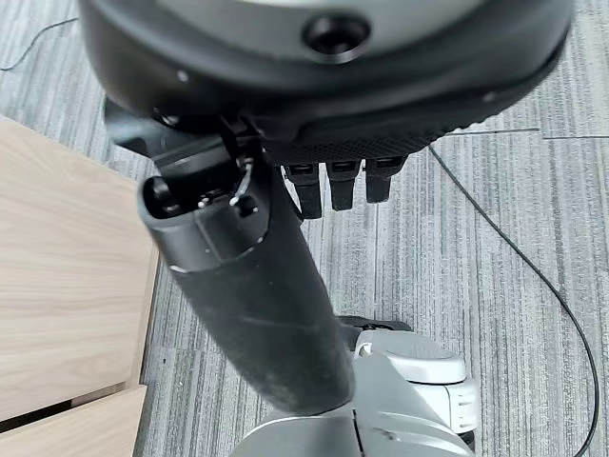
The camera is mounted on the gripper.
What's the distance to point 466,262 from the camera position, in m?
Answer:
Roughly 0.584 m
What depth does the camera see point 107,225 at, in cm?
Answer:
Roughly 55.7 cm
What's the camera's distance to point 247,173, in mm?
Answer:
Roughly 66 mm
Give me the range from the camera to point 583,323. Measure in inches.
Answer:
Roughly 20.6 in
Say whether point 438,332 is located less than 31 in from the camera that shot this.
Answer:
Yep
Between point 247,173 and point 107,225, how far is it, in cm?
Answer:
Roughly 61.3 cm
